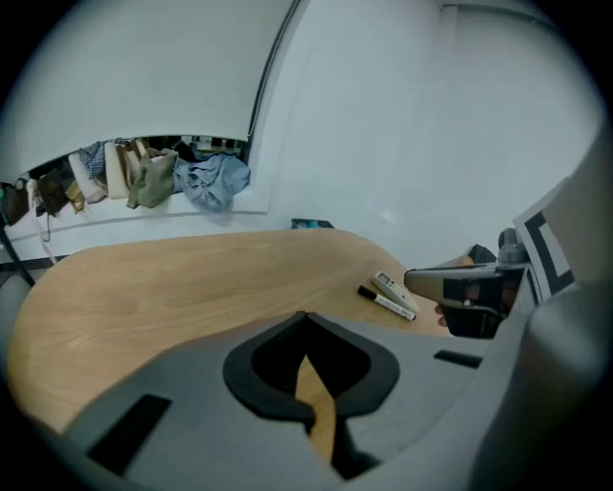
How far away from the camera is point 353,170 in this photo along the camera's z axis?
0.86m

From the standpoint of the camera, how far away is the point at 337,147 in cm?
70.7

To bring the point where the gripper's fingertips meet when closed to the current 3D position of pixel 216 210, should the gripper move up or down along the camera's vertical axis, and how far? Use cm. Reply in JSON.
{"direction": "up", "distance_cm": 19.3}

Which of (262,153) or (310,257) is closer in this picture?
(310,257)

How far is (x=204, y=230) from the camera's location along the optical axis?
2.171 feet

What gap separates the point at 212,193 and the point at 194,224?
0.23 m

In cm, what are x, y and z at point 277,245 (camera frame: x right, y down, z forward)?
(-6.6, 0.7, 32.1)

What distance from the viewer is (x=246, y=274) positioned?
23.5 cm

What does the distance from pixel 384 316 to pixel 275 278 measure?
222mm

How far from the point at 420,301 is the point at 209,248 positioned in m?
0.51

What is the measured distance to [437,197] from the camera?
813 mm

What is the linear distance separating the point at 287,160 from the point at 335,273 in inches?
23.64

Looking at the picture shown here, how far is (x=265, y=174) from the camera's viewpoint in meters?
0.64

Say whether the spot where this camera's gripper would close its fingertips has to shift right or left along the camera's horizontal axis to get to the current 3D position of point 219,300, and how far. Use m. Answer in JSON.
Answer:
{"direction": "left", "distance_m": 0.135}

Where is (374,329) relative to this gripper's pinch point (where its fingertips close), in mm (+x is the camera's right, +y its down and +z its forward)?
(32, -2, -37)

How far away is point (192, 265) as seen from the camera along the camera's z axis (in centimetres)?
21.2

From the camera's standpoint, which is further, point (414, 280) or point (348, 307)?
point (348, 307)

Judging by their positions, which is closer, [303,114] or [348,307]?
[348,307]

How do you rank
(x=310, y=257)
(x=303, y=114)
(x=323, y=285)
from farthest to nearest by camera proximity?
1. (x=303, y=114)
2. (x=310, y=257)
3. (x=323, y=285)

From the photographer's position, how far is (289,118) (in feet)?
1.69

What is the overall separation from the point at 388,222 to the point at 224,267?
1.24 m

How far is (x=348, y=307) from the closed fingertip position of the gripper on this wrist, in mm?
160

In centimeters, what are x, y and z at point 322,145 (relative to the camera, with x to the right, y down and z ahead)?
(8.4, -50.5, 66.7)

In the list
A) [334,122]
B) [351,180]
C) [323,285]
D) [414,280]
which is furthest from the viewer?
[351,180]

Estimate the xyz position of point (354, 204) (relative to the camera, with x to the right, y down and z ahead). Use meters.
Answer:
(0.377, -0.289, 1.065)

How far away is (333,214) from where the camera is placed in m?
1.02

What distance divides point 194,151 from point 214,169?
469mm
